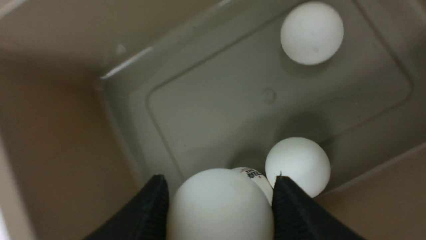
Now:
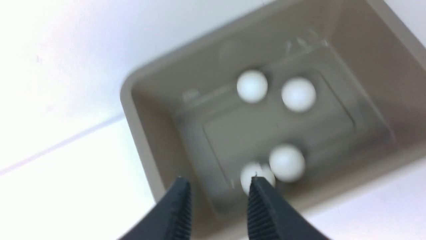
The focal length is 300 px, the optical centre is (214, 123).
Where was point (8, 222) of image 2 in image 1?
out of view
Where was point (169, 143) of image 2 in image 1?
[82, 139]
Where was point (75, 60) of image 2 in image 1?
out of view
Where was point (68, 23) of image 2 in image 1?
out of view
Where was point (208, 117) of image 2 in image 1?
[157, 81]
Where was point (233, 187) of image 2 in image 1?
hidden
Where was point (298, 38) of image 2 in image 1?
out of view
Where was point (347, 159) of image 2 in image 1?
[399, 148]
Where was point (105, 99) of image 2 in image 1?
out of view
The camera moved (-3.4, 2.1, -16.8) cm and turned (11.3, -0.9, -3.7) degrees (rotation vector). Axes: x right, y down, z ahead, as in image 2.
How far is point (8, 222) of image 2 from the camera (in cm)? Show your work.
In image 1: out of view, so can't triangulate
Depth by eye ≈ 43.7 cm
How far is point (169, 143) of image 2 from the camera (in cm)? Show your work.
In image 1: (82, 139)
Lens distortion: small
With the camera's turn undone = (82, 139) rotated by (-11.3, 0.9, 3.7) degrees = (81, 191)
Parallax in x = 81 - 169 = -88 px
Pixels from centre = 81 - 214 = -133 px
Depth = (focal length × move right - pixels from centre × move ahead) / parallax = (300 × (-3.4) - (-133) × (-16.8)) / (-88) = (-1020 - 2234.4) / (-88) = -3254.4 / (-88) = 37.0 cm
